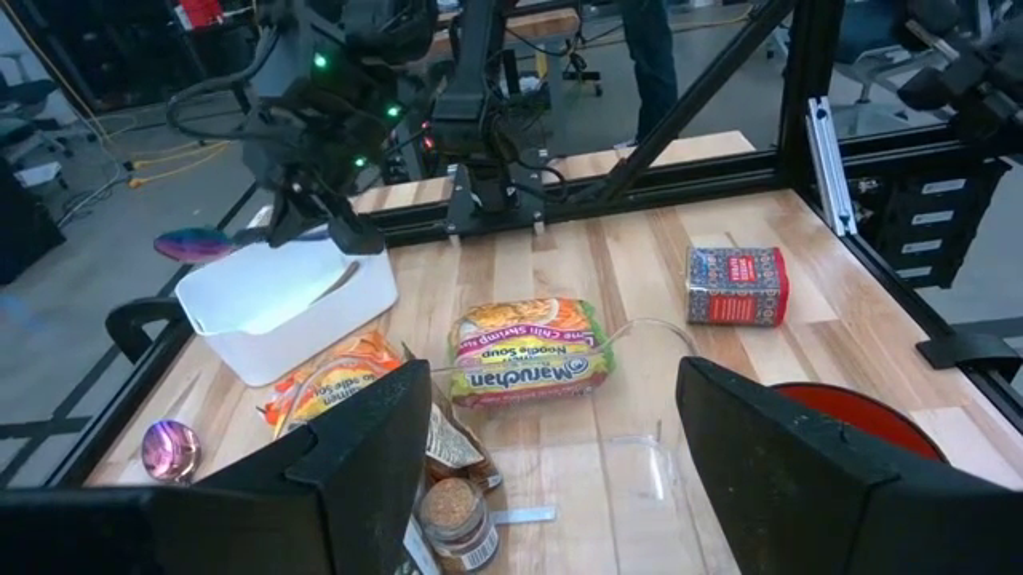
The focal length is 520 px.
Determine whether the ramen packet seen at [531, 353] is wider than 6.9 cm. Yes
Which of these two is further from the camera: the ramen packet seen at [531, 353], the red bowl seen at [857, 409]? The ramen packet
